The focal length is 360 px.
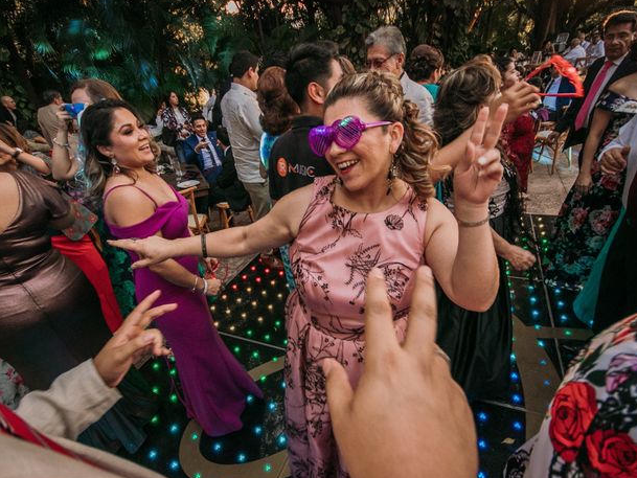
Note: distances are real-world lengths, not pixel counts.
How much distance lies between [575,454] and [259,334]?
2962 mm

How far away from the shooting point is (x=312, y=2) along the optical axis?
448 inches

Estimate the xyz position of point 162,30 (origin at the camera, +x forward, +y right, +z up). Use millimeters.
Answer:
(10452, -4591, 6130)

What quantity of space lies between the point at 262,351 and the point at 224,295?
1031 mm

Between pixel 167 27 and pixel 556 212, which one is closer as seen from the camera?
pixel 556 212

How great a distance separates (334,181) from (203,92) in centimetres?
1325

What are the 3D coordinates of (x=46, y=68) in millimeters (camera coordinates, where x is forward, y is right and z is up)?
(10325, -7921, 4965)

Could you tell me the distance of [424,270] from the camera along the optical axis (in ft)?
2.42

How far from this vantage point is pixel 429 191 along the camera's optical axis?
4.85ft

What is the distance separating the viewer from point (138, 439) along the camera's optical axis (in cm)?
249

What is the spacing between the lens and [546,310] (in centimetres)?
332

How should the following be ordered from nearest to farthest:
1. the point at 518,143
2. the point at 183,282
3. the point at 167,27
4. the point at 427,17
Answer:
the point at 183,282, the point at 518,143, the point at 427,17, the point at 167,27

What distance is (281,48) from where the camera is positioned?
11140 mm

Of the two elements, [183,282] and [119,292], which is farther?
[119,292]

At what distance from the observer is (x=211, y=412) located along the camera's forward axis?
243cm

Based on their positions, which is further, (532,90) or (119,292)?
(119,292)

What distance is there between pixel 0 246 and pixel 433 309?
7.50ft

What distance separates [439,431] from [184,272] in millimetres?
1770

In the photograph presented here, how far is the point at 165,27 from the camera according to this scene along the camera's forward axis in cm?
1053

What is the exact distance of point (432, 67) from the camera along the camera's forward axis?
157 inches

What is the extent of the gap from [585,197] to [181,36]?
38.5 ft

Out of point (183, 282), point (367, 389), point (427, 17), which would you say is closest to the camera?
point (367, 389)

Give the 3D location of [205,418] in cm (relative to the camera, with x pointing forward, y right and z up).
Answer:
(242, -77, -122)
